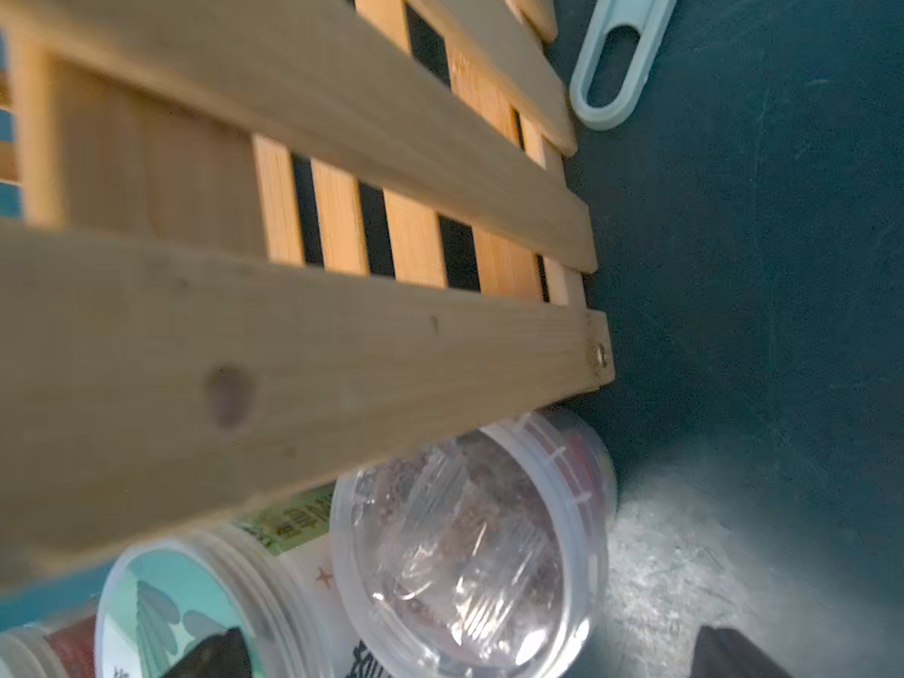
- Is the lid at column 169, row 605 left or right of the robot hand? Reply in plain English.
- Left, that's it.
- Advance the TCP 1 cm along its approach direction: would it remain short of the lid at column 169, row 605? True or false?
- True.
- How far do the fingertips need to slide left or right to match up with the container at column 470, row 528? Reply in plain English.
- 0.1 cm right to line up with the container at column 470, row 528.
- how far in front of the tool tip is the container at column 470, row 528, along the approach
Reply in plain English.
- 3.5 cm or so.
